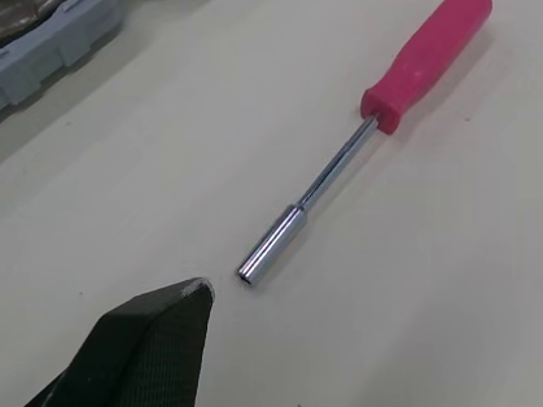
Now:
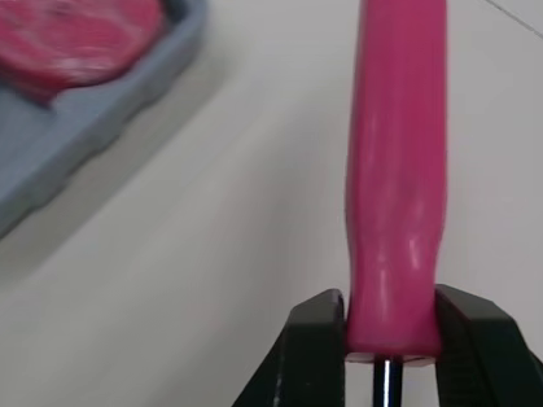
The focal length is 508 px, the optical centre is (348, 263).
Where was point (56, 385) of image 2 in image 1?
[206, 75]
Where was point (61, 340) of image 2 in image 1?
[210, 51]
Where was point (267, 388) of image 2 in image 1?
on the gripper
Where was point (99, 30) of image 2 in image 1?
out of view
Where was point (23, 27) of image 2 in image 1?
out of view
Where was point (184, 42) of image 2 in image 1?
out of view
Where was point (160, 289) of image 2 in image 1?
[273, 30]
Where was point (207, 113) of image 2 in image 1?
out of view
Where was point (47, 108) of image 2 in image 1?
out of view
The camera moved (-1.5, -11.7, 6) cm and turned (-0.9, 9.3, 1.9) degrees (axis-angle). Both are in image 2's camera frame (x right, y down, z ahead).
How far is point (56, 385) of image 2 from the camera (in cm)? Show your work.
Match in image 1: (206, 75)
Lens distortion: small
Corrected for the turn = (206, 75) rotated by (0.9, -9.3, -1.9) degrees = (104, 60)
Disparity in y = 60 - 385 = -325 px
Pixels from centre = 60 - 263 = -203 px
Depth = (focal length · move down - pixels from centre · move ahead) / disparity = (508 · (-11.7) - (-203) · 6) / (-325) = (-5943.6 - (-1218)) / (-325) = -4725.6 / (-325) = 14.5 cm
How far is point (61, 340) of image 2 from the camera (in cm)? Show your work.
Match in image 1: (210, 51)
Lens distortion: small
Corrected for the turn = (210, 51) rotated by (0.9, -9.3, -1.9) degrees = (107, 35)
Disparity in y = 35 - 340 = -305 px
Pixels from centre = 35 - 263 = -228 px
Depth = (focal length · move down - pixels from centre · move ahead) / disparity = (508 · (-11.7) - (-228) · 6) / (-305) = (-5943.6 - (-1368)) / (-305) = -4575.6 / (-305) = 15.0 cm
